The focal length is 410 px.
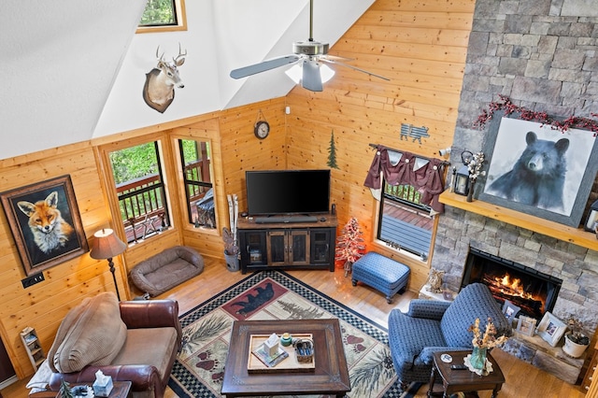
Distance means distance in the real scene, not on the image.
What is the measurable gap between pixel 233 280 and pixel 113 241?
79.6 inches

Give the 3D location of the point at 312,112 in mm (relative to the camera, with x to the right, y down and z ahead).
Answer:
(216, -1379, 6621)

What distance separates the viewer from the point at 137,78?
4484 mm

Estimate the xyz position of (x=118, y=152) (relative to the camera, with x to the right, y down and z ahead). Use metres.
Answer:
(-2.64, -0.68, 6.05)

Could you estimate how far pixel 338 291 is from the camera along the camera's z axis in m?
6.26

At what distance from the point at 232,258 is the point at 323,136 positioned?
2420mm

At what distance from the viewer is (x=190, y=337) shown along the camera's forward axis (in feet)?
17.6

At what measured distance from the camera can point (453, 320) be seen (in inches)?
181

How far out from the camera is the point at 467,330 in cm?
436

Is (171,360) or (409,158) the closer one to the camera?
(171,360)

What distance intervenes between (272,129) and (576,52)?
4289mm

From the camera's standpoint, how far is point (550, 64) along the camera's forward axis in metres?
4.12

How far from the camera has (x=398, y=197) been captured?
242 inches

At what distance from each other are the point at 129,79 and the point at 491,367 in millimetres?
4668

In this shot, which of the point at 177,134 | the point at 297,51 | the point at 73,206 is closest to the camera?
the point at 297,51

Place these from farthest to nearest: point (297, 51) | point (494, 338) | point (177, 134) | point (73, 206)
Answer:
1. point (177, 134)
2. point (73, 206)
3. point (494, 338)
4. point (297, 51)

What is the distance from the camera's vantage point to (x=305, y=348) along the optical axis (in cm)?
437

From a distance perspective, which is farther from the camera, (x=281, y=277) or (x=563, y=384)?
(x=281, y=277)

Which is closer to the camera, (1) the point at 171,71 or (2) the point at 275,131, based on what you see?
(1) the point at 171,71

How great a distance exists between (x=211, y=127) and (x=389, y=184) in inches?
108

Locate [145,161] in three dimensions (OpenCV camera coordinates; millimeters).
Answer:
(-2398, -590, 6473)

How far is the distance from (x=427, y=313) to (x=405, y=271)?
1.16 m

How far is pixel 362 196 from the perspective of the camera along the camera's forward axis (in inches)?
254
